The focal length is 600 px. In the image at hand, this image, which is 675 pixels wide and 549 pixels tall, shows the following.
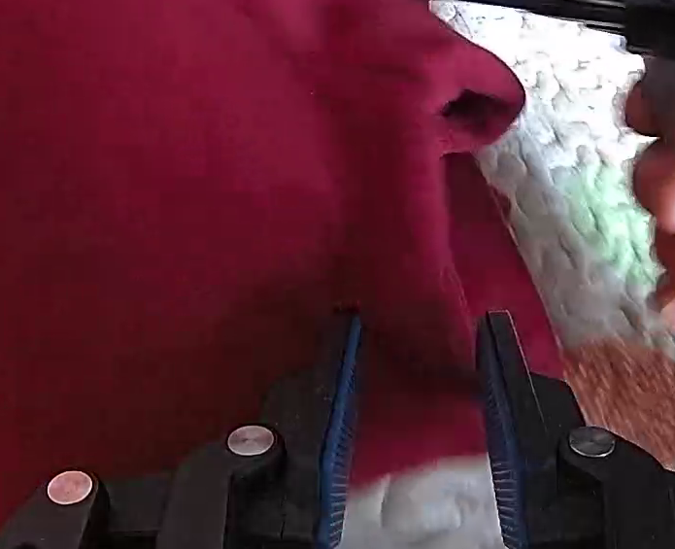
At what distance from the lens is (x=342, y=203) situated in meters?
0.163

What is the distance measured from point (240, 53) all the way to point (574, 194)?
0.172 m

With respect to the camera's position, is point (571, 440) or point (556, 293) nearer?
point (571, 440)

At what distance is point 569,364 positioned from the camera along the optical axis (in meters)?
0.220

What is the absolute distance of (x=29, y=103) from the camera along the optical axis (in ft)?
0.495

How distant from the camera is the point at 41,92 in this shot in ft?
0.500

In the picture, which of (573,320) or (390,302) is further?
(573,320)

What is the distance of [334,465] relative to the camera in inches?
3.13

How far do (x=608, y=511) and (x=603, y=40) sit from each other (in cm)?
35.3

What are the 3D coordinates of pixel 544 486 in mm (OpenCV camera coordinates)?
(26, 29, 73)

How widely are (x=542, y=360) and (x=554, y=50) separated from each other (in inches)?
7.76

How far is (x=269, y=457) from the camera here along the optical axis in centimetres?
7.6

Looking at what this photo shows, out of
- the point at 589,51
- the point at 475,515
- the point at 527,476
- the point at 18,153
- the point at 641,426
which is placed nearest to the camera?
the point at 527,476

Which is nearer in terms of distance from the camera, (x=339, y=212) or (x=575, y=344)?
(x=339, y=212)

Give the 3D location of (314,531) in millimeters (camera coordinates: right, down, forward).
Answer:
(-4, 31, 69)

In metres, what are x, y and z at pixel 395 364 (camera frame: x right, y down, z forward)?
(0.015, 0.025, 0.162)

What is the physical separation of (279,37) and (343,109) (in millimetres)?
31

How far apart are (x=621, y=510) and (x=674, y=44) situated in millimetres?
95

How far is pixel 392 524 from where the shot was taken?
173 millimetres

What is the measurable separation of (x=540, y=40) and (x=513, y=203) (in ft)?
0.418

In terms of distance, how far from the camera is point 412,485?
17.9 centimetres

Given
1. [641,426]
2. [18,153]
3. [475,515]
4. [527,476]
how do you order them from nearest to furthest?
[527,476], [18,153], [475,515], [641,426]

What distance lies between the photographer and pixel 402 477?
17.7cm
